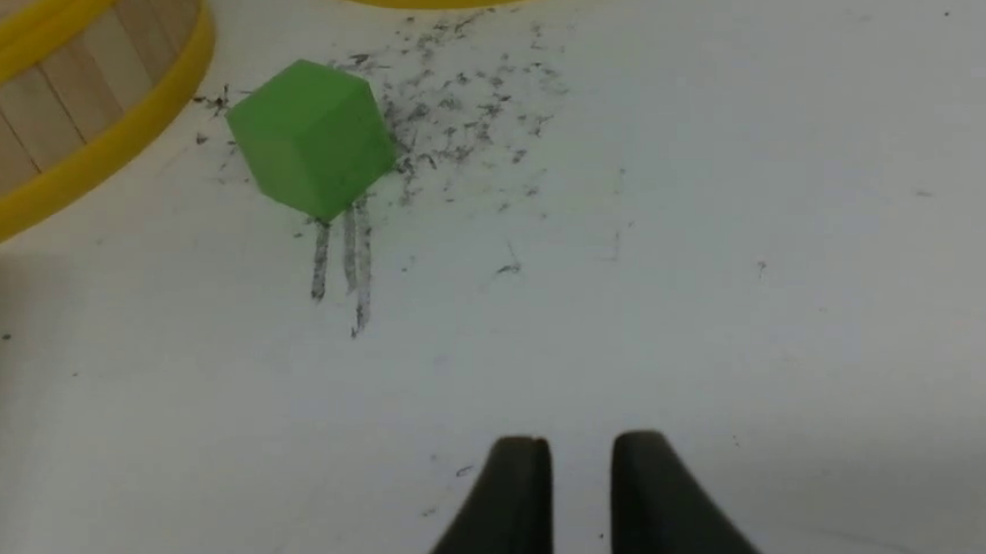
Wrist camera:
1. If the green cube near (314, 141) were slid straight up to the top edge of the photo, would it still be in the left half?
yes
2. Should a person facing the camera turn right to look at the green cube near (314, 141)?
yes
